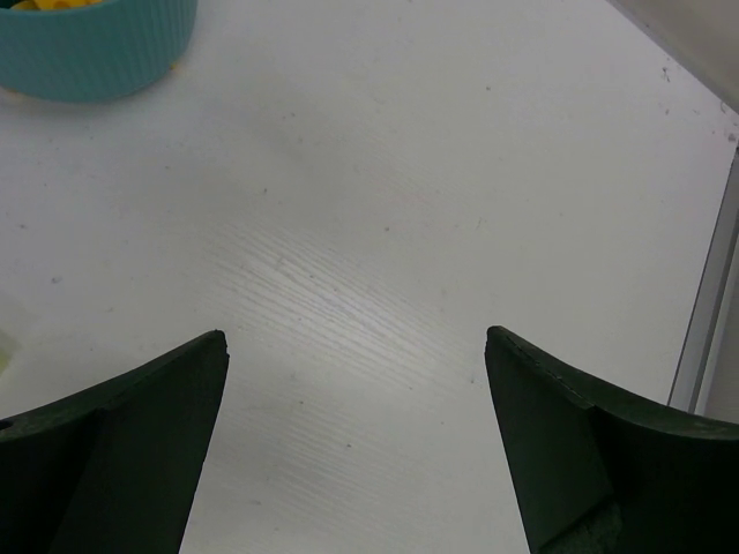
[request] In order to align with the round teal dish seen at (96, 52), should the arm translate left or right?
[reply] left
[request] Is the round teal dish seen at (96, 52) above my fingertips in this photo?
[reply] yes
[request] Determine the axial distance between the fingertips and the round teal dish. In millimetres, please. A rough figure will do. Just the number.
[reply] 141
